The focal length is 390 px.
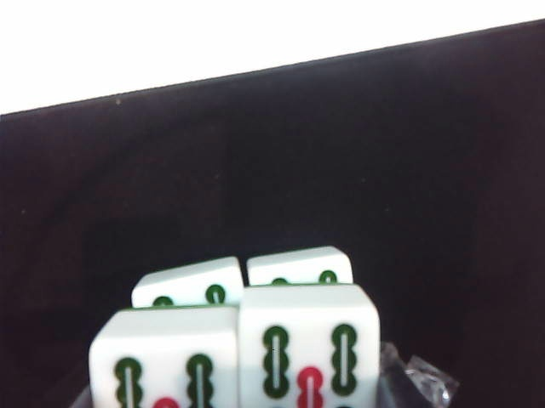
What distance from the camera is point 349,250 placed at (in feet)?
0.478

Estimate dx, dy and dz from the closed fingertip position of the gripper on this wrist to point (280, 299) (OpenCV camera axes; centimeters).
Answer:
(0.9, -1.4, 0.2)

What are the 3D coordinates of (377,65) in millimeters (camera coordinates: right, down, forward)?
(36, -52, 143)

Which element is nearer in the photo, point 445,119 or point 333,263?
point 333,263

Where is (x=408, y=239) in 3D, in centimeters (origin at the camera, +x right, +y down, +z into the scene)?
(4.9, 1.3, 14.9)

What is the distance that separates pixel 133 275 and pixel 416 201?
0.108 metres

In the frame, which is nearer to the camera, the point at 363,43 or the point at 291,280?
the point at 291,280

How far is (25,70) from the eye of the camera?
12.8 cm

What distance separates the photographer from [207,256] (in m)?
0.138

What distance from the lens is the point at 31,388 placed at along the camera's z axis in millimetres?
132

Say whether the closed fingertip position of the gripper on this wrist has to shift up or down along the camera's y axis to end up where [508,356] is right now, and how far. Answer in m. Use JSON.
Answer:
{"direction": "down", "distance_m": 0.024}

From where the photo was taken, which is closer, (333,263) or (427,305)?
(333,263)

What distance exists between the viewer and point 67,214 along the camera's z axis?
0.428 feet

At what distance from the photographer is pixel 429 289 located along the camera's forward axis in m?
0.152

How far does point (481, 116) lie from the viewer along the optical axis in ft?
0.492

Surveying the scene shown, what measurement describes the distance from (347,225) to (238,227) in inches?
1.60

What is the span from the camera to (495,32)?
149 millimetres

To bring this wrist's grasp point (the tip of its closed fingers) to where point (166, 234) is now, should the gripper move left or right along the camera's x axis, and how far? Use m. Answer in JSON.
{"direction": "left", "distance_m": 0.030}

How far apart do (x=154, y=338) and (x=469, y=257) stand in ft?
0.400

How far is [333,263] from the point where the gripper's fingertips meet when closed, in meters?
0.043

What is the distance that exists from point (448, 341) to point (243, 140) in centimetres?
11.2

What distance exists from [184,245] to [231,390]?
59 mm

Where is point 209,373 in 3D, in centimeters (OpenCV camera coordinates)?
(-1.6, 3.9, 8.9)

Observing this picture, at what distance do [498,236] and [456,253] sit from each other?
0.75 inches

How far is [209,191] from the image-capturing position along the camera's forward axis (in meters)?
0.137
